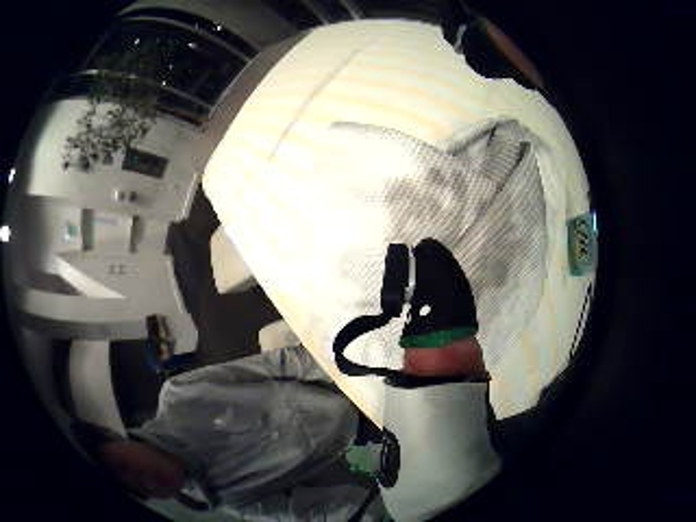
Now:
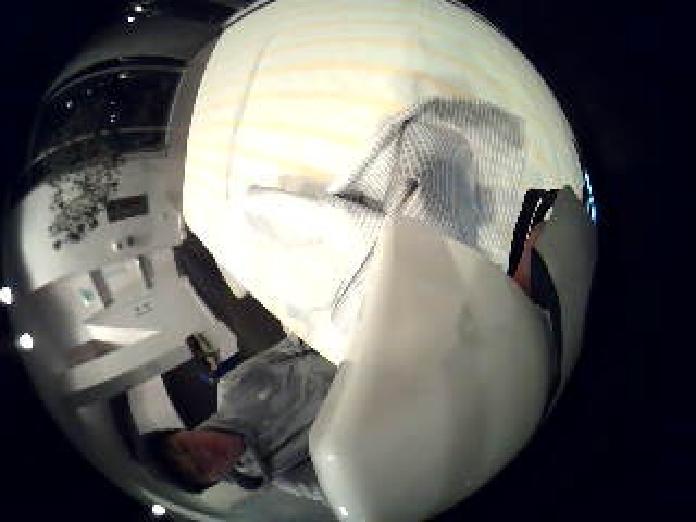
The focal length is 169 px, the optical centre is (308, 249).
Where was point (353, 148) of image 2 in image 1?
[444, 137]
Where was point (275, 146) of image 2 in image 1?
[356, 118]
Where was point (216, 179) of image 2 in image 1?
[265, 141]
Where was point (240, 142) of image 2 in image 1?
[312, 110]
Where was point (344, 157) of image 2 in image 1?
[434, 141]
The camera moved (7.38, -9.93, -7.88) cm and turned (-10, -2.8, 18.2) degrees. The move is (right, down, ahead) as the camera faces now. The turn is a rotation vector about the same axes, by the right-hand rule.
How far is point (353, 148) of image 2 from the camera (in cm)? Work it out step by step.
In image 1: (444, 137)
Lens distortion: too large to triangulate
Depth: about 20.2 cm
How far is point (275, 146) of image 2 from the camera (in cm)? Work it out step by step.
In image 1: (356, 118)
Lens distortion: too large to triangulate
Depth: about 27.6 cm
